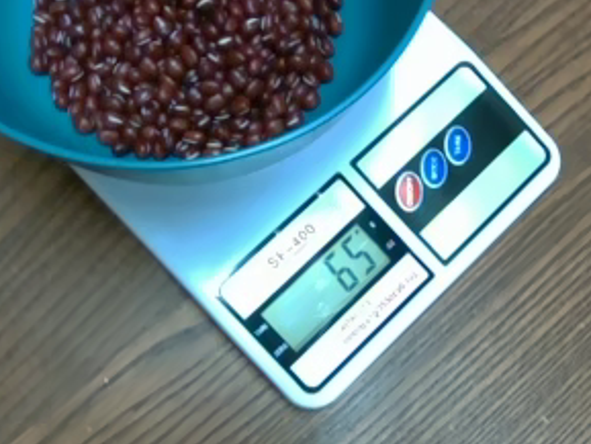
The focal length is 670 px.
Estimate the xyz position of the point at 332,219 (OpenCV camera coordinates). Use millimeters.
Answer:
(15, -1, 259)

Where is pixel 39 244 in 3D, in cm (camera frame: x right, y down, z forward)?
(-10.3, 0.9, 27.2)

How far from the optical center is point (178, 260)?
25.3 cm

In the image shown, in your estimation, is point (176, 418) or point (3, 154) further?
point (3, 154)

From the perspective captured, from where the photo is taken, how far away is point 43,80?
24.5 centimetres

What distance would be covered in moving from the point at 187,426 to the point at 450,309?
0.381 ft

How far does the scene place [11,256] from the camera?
270mm

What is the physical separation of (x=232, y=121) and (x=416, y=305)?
0.325 feet

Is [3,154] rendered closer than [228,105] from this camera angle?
No

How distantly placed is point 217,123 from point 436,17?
0.416 feet

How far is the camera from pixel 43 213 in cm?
27.6

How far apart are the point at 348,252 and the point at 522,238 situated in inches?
3.15

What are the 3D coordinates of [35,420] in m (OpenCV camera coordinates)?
(-0.100, 0.077, 0.254)

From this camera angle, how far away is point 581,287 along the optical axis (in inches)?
10.90

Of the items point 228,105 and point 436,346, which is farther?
point 436,346

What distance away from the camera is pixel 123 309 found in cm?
26.6

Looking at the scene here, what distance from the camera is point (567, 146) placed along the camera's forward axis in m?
0.293

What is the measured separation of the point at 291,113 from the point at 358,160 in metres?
0.036

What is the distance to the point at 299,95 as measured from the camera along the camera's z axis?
248mm

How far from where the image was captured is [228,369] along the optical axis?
0.859 feet

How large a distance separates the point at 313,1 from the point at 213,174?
9.3cm
